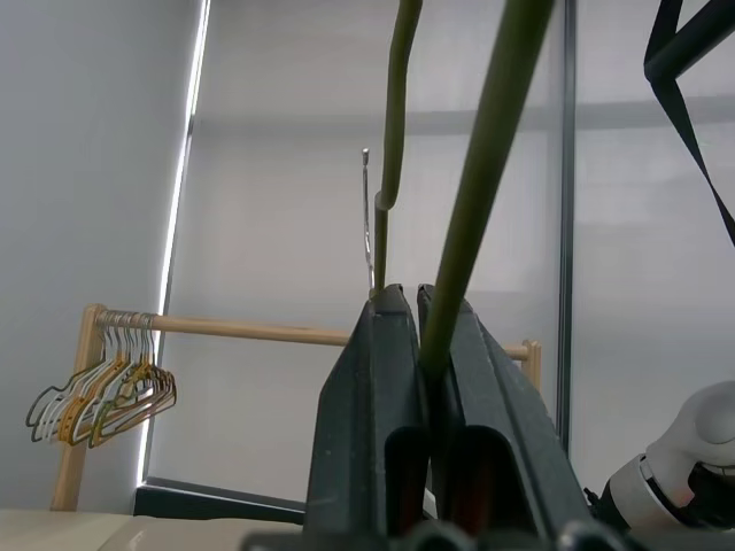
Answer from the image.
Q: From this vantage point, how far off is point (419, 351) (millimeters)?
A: Roughly 70 mm.
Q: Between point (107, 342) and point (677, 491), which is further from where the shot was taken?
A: Point (107, 342), it's more distant.
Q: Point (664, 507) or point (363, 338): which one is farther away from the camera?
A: That's point (664, 507).
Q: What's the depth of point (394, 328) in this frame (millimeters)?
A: Estimated at 74 mm.
